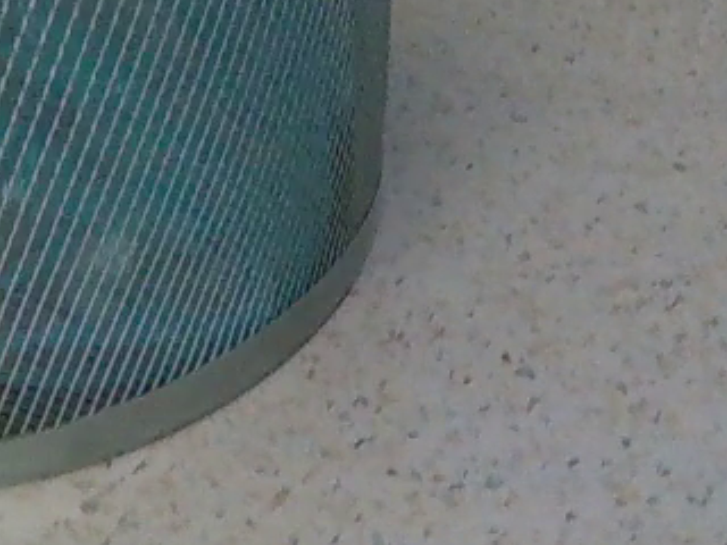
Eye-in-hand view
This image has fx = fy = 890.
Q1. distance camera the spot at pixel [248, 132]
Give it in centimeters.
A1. 19.3cm

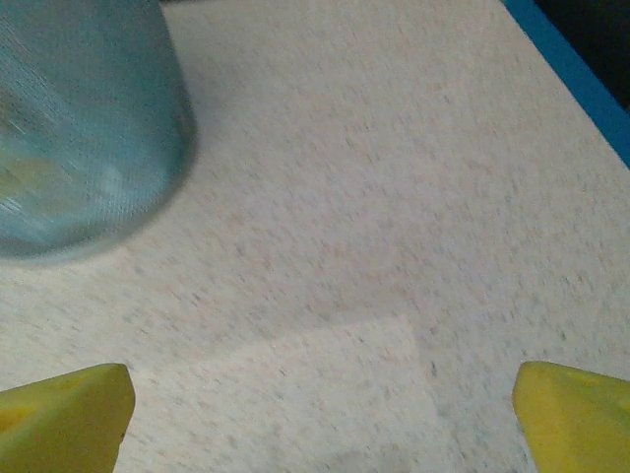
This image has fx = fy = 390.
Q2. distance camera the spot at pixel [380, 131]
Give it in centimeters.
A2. 33.3cm

